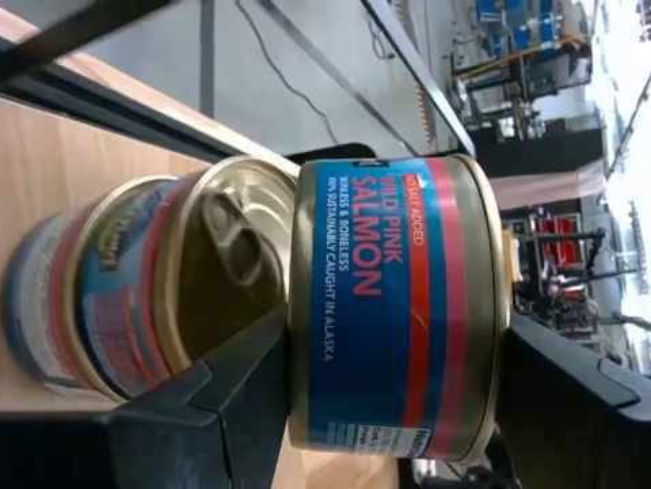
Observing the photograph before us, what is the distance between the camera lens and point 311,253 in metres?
0.091

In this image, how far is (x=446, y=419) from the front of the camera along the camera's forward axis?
0.090 metres

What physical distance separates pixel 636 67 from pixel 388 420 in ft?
17.522

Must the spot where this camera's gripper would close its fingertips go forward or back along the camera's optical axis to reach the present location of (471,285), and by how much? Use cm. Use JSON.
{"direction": "back", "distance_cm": 2.1}

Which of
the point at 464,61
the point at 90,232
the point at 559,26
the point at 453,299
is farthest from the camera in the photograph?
the point at 464,61

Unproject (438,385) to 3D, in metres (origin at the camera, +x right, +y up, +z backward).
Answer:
(0.023, -0.029, -0.088)

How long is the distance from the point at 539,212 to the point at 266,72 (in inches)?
166.26

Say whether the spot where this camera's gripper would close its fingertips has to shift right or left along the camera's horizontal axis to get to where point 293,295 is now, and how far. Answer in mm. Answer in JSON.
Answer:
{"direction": "left", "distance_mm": 23}

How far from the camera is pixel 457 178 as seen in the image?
10.0 cm

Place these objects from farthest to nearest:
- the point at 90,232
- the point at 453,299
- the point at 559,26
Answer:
1. the point at 559,26
2. the point at 90,232
3. the point at 453,299

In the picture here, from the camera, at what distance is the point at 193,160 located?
24.9 cm

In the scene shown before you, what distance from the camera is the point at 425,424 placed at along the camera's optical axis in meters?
0.091

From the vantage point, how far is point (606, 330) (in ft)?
13.864

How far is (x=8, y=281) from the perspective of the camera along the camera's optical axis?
0.158 meters

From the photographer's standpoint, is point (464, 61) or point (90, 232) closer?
point (90, 232)

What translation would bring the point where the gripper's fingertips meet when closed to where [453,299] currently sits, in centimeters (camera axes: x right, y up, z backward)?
(0.9, 0.9, 2.1)

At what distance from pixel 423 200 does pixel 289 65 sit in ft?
7.471

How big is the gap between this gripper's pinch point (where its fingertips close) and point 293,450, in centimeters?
22.4

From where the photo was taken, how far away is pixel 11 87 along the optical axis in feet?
0.580

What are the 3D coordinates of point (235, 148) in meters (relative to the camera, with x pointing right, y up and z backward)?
(-0.062, 0.066, -0.310)

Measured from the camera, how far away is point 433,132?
463.2 cm

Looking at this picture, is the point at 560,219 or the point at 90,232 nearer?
the point at 90,232

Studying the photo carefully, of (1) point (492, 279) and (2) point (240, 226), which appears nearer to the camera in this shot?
(1) point (492, 279)

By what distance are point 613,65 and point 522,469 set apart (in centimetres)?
543.6

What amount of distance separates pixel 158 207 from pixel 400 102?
3.927 m

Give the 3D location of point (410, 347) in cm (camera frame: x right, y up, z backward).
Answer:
(1.7, -2.1, -8.7)

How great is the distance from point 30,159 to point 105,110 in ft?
0.195
